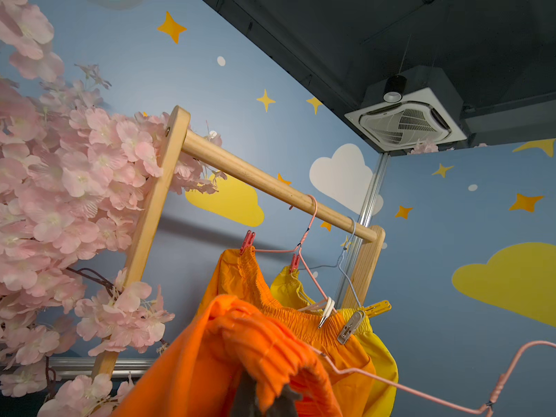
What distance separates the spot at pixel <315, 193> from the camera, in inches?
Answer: 31.6 in from the camera.
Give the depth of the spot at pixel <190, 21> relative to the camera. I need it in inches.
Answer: That's 21.7 in.
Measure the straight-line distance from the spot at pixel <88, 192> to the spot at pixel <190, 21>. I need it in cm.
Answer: Just about 50.7 cm.
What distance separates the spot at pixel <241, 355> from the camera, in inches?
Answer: Roughly 3.0 in from the viewpoint.
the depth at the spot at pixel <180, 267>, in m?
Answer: I'd say 0.590 m.
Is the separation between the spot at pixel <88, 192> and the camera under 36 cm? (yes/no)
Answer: yes
